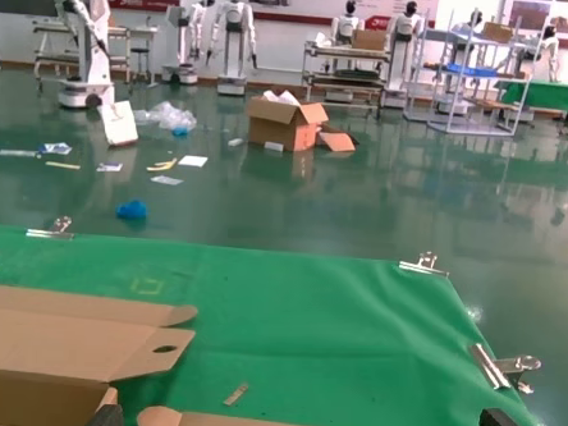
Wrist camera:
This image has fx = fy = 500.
[request] Which of point [102, 15] and the box lids at [14, 348] is at the greater distance from the camera? Answer in a sentence.
[reply] Point [102, 15], it's more distant.
[request] How much distance separates the camera from point [342, 358], in m? Tell me briefly.
[reply] Roughly 0.57 meters from the viewpoint.
[request] Range to point [401, 141], in m? Tell me briefly.
[reply] Approximately 5.14 meters.
[request] How long would a straight line from point [431, 360] to the box lids at [14, 348] be, in m? Tell me briefly.
[reply] Estimated: 0.44 meters.
[request] What's the camera-distance offset of point [8, 65] beyond point [431, 360], in m? Tell me briefly.
[reply] Just about 5.91 meters.
[request] Check whether the distance from the camera to point [164, 91] is below 7.8 meters.
[reply] Yes.
